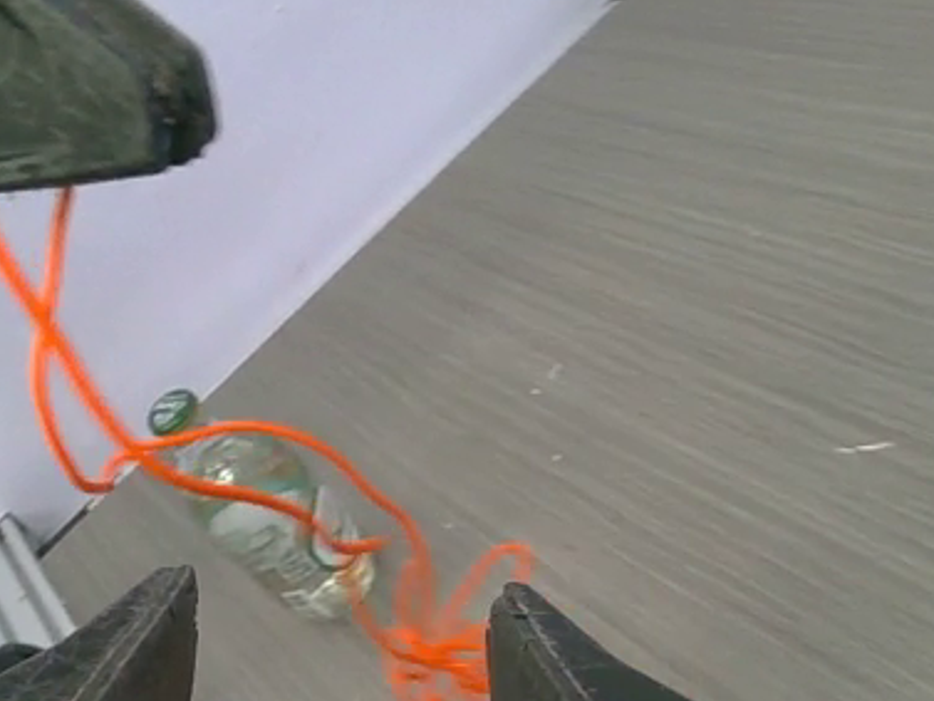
(1) In this wrist-cam shot, is the small labelled bottle right of the fingers? Write 1 for yes and 0 for no.
Solution: 0
(2) Determine if the end effector, advanced 40 cm along its pointing direction, would still be short of the small labelled bottle. Write 1 for yes and 0 for no.
Solution: 0
